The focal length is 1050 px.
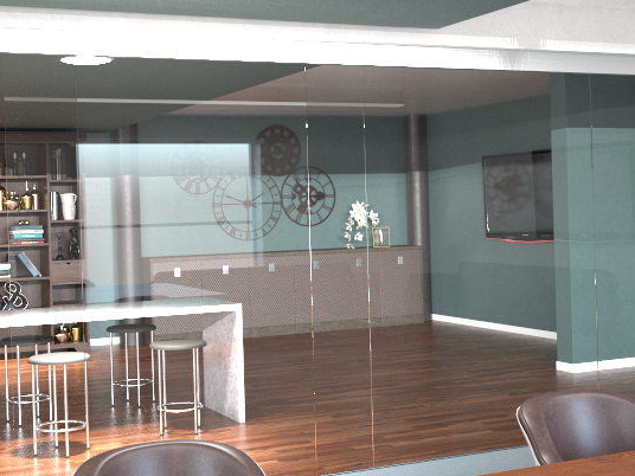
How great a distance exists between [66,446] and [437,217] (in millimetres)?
1911

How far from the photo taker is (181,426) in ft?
14.1

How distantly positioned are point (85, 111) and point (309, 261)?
1141mm

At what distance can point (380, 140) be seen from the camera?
4.68 metres

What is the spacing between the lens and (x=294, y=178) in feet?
14.8

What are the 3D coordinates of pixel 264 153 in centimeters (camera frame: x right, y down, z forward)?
(-22, -36, 444)

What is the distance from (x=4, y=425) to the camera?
6319 mm

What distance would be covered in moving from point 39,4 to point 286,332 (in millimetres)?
1676

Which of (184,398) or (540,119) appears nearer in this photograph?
(184,398)

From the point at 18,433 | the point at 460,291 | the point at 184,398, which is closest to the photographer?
the point at 18,433

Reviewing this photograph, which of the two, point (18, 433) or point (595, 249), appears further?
point (595, 249)

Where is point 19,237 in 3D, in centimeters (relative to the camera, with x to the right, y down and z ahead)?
(-114, 0, 402)

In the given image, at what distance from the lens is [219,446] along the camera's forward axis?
7.39ft

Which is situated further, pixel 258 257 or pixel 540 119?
pixel 540 119

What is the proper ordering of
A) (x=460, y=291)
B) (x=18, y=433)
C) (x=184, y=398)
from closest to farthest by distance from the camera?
1. (x=18, y=433)
2. (x=184, y=398)
3. (x=460, y=291)

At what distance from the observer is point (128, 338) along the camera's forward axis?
4.20 m

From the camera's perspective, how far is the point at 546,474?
2123 millimetres

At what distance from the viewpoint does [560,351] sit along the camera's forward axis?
5.12m

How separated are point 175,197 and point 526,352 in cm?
189

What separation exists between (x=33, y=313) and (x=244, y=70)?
1.31m

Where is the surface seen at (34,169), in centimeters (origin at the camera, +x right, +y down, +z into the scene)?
(-109, -26, 404)

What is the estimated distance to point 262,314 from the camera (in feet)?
14.6

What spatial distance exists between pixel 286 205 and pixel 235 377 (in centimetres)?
75
